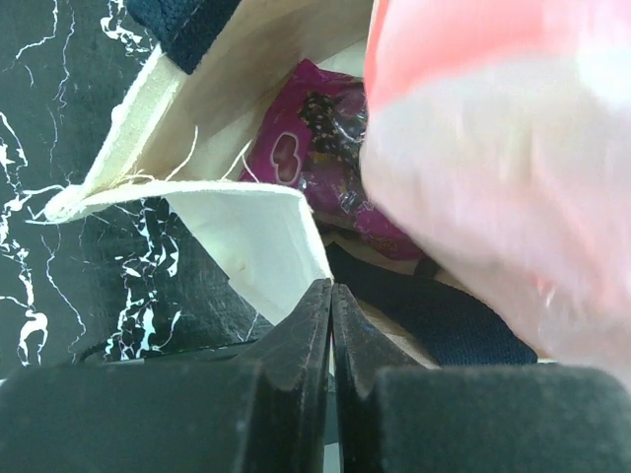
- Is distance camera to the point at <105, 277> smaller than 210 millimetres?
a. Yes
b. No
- b
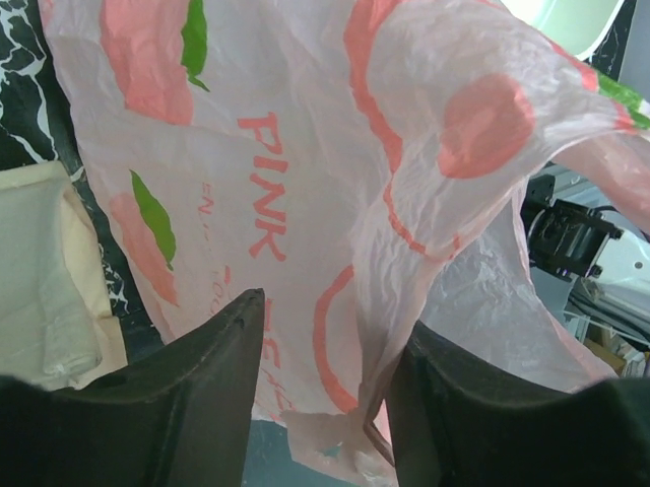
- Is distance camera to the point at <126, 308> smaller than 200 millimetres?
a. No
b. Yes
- a
